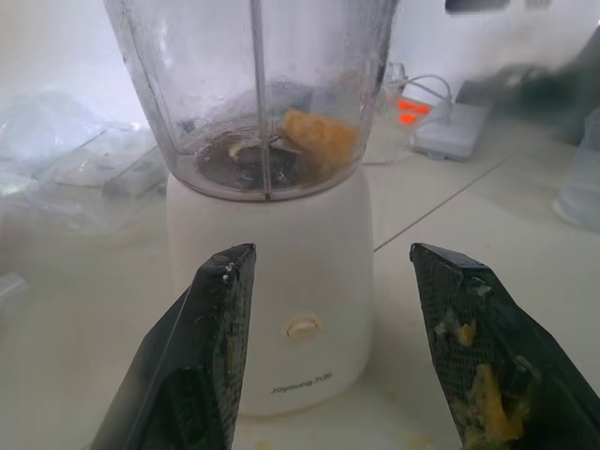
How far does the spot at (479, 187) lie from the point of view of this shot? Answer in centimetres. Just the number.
45.7
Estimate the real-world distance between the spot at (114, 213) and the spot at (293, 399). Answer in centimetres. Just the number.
30.5
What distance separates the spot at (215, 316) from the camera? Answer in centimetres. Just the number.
6.5
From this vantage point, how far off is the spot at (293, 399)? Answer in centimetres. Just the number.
21.8
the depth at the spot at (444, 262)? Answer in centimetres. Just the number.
8.3
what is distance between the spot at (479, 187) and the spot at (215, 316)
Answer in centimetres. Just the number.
46.4
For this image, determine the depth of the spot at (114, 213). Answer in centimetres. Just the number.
41.2
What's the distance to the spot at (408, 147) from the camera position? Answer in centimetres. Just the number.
54.6
